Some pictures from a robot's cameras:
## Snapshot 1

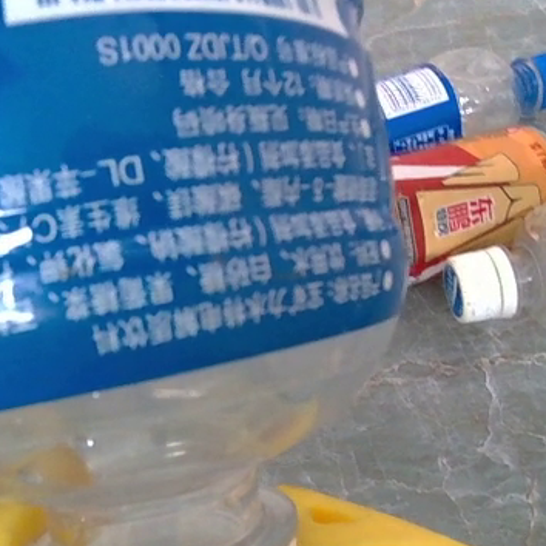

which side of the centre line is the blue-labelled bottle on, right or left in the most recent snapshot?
right
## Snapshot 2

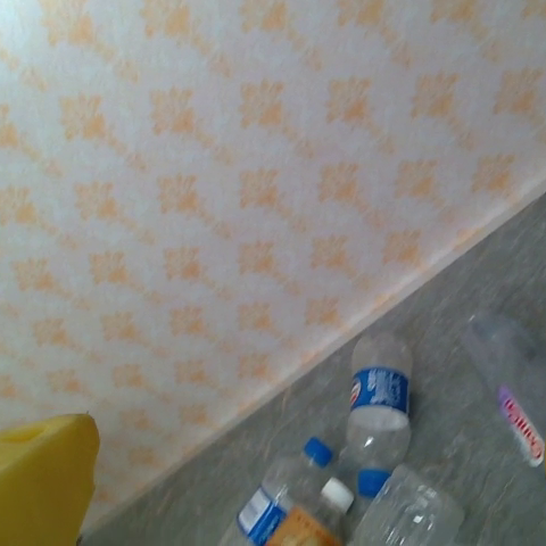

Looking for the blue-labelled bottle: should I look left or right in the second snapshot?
right
